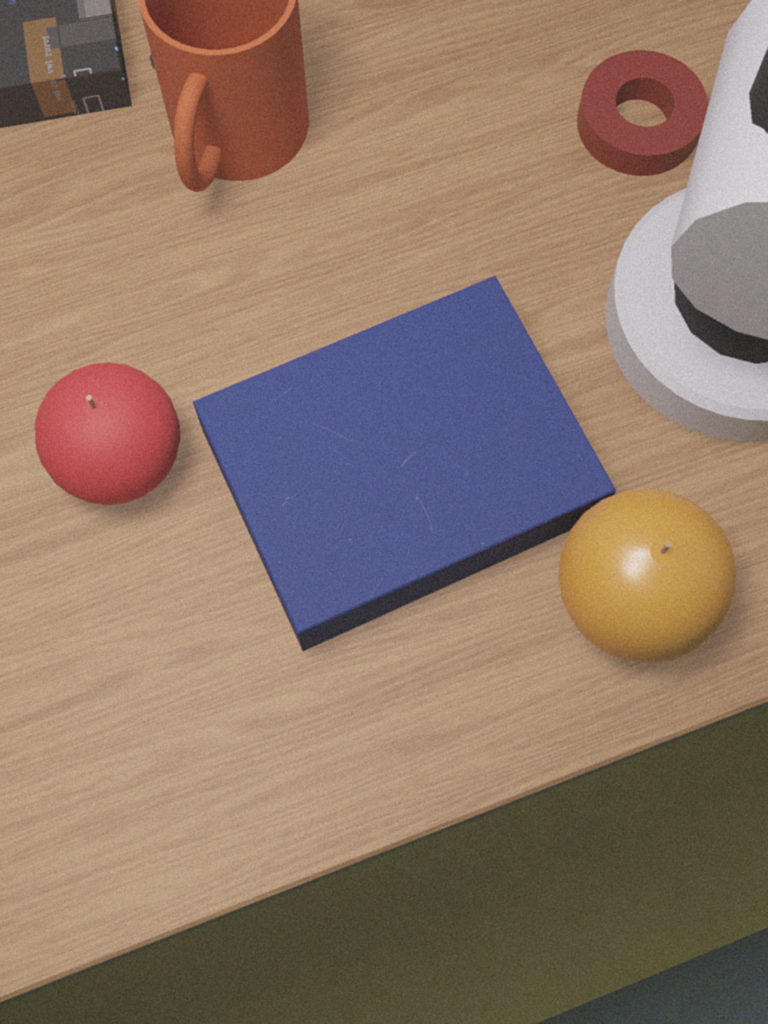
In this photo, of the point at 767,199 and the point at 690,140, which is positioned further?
the point at 690,140

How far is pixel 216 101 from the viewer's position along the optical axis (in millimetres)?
622

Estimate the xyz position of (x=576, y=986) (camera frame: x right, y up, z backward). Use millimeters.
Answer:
(181, -446, -1177)

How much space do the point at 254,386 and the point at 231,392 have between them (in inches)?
0.45

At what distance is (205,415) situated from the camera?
59.9 cm

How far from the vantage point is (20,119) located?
2.273ft

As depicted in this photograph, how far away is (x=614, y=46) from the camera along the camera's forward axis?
2.349 ft

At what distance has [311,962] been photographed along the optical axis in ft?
3.884

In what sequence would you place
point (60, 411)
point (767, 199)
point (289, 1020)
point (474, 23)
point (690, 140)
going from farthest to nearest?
point (289, 1020) → point (474, 23) → point (690, 140) → point (60, 411) → point (767, 199)

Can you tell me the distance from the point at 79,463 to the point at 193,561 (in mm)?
77

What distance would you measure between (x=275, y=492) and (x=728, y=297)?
22.0cm

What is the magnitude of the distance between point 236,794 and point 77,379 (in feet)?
0.675

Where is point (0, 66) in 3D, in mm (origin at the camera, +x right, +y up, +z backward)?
(-205, 239, -671)

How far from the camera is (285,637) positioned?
601 millimetres

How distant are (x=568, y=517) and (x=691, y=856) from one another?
73.7 centimetres

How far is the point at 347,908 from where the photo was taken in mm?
1200

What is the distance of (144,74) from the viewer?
70.9 centimetres

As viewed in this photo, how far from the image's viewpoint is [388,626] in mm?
603

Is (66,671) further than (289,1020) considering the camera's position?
No

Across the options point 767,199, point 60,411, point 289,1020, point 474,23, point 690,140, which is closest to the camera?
point 767,199

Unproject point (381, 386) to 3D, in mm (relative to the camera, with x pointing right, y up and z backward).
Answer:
(-1, 61, -604)

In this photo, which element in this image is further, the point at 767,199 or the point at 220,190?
the point at 220,190

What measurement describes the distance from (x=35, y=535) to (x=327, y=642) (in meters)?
0.155
